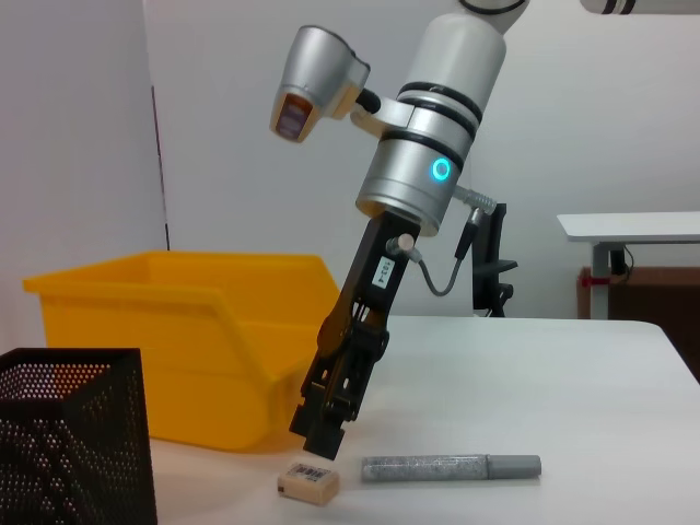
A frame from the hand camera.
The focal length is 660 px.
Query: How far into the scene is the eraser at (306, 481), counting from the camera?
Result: 399 millimetres.
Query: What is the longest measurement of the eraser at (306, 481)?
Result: 37 millimetres.
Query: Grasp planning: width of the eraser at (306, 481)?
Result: 22 millimetres.
